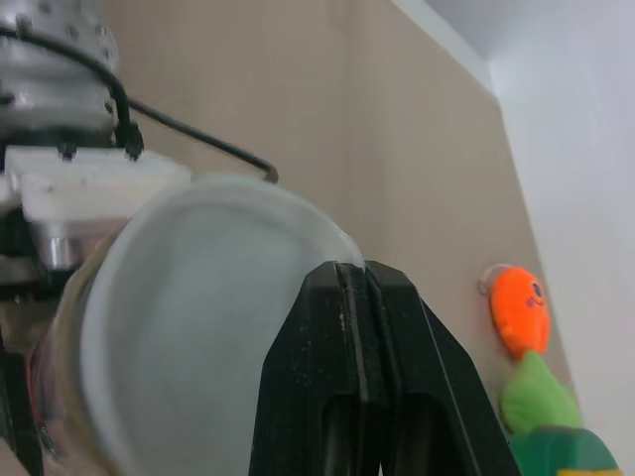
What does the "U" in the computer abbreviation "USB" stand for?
Universal

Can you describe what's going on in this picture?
A gripper's dark, pointed fingers are in front of a round, pale object, with metal machinery and a cable on the left. On the right, a few brightly coloured items, including one with a smiling face, lie on a beige surface. The picture is a little blurry.

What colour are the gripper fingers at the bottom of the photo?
The gripper fingers are black.

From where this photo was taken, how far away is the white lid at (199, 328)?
93 mm

